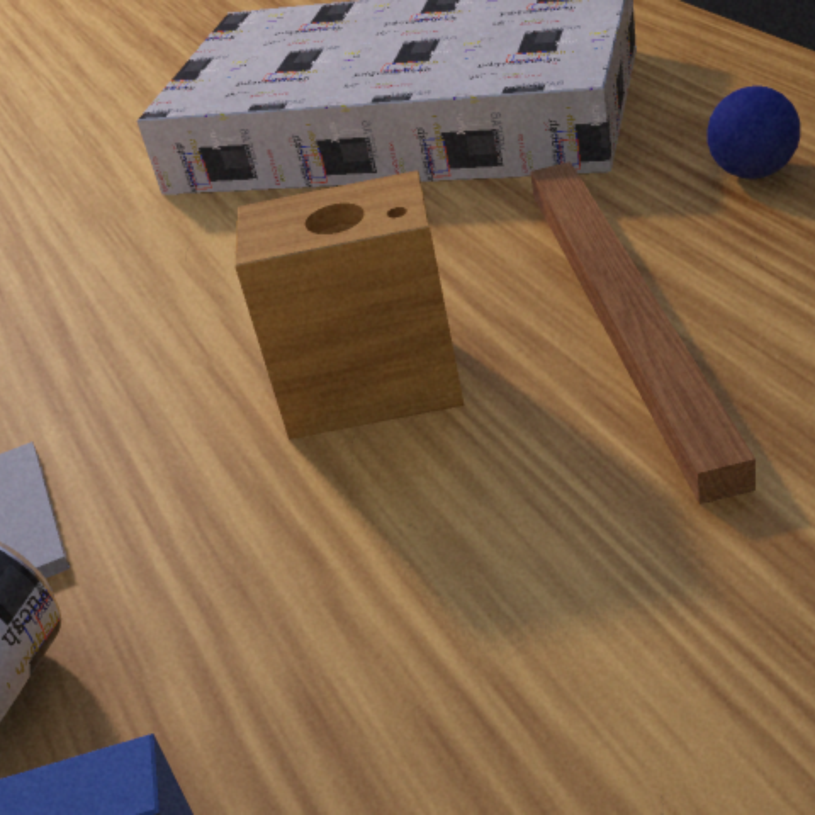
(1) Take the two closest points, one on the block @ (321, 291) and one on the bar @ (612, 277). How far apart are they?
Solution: 58 millimeters
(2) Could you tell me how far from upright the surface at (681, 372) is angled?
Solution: 90°
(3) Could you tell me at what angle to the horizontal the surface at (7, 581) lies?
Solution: 53°
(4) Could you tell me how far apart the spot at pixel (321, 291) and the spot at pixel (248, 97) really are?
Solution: 227 millimeters
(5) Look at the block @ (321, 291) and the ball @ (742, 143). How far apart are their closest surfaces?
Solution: 150 millimeters
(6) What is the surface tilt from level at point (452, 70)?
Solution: 0°
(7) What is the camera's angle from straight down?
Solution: 53°
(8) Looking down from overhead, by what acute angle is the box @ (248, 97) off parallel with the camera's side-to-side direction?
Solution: 13°
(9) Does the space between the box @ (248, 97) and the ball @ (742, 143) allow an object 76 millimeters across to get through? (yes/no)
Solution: No
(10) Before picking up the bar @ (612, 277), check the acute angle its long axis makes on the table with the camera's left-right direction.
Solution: 81°
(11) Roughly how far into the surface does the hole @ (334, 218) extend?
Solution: 9 millimeters
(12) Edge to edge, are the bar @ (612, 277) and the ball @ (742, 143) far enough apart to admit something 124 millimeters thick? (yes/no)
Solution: No
